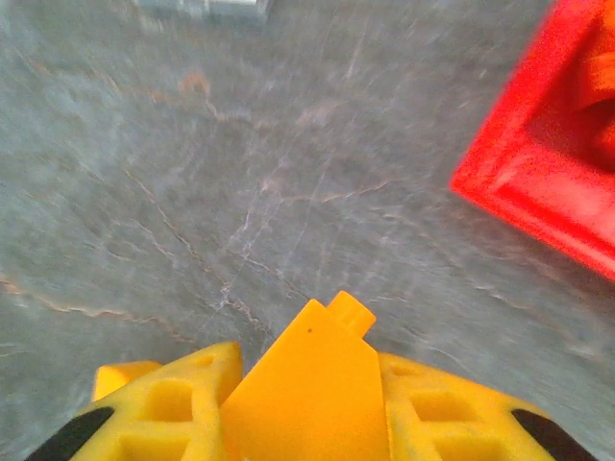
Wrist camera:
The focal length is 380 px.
Which has the lower depth value, the small yellow sloped plastic brick at pixel (303, 370) or the point at (285, 21)?

the small yellow sloped plastic brick at pixel (303, 370)

What depth would a depth sensor at the camera report for the red plastic bins at pixel (548, 163), in inches? Spell it out.

five inches

Which is farther from the spot the photo was taken from, the point at (118, 175) or the point at (451, 361)?

the point at (118, 175)

I'm checking: the point at (332, 71) further than 5 inches from the camera?

yes

Distance of the point at (304, 352) from the lens, in inches? Spell it out.

three inches

distance camera the point at (245, 106)
I need it in inches. Spell it out.

eight inches

